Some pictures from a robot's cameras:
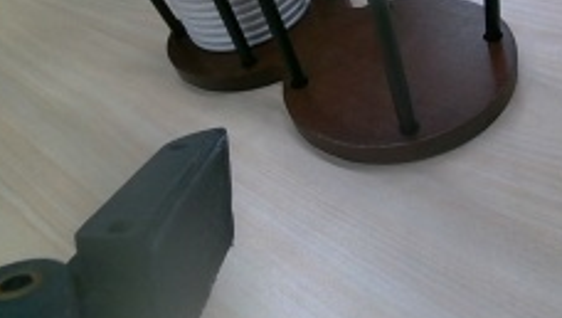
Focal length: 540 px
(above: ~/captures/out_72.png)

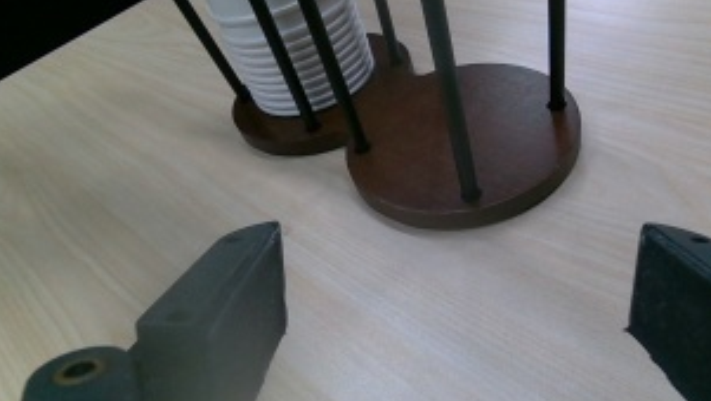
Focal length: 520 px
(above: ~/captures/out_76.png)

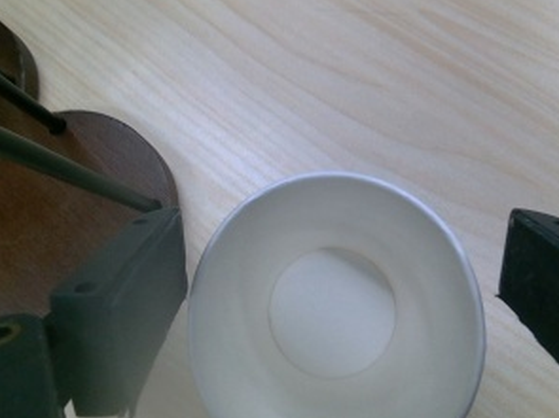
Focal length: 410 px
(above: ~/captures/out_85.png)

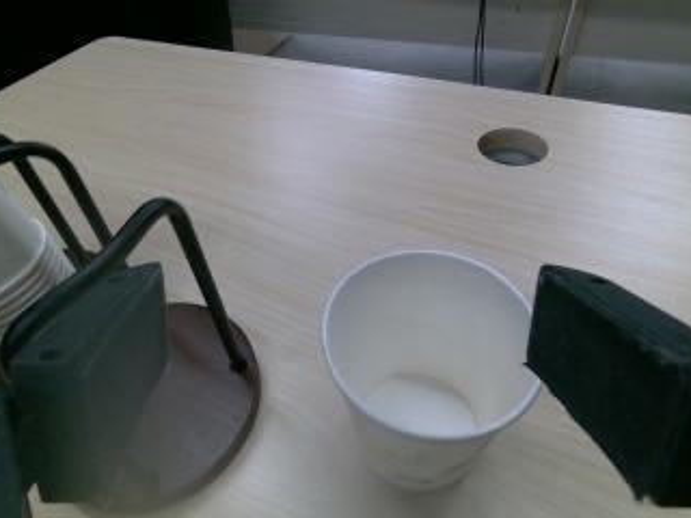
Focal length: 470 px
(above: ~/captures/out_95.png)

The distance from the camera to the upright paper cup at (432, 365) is 23 centimetres.
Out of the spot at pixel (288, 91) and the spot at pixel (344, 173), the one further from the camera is the spot at pixel (288, 91).
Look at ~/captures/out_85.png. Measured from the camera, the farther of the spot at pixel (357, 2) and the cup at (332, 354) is the spot at pixel (357, 2).
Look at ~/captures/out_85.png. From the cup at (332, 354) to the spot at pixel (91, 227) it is 12 centimetres.
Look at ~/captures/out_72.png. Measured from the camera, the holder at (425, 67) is 23 centimetres away.
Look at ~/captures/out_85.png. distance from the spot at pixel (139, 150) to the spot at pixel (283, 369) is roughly 11 centimetres
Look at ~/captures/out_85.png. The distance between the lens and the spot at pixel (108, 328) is 7 centimetres.
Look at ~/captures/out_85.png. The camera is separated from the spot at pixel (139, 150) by 19 centimetres.
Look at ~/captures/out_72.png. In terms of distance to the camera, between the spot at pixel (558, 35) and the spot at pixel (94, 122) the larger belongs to the spot at pixel (94, 122).
